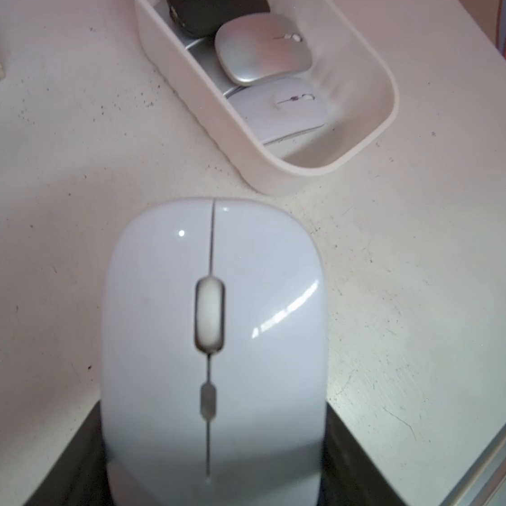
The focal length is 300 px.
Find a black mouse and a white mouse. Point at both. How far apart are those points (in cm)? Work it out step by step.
Black mouse: pixel (207, 2), depth ≈ 27.3 cm
White mouse: pixel (282, 109), depth ≈ 28.4 cm
Gap in the image plane ≈ 11.1 cm
Depth gap = 28.4 - 27.3 = 1.1 cm
Distance = √(gap in the image plane² + depth gap²) = √(11.1² + 1.1²) = 11.2 cm
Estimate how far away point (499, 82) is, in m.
0.42
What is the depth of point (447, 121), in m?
0.37
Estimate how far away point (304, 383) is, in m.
0.07
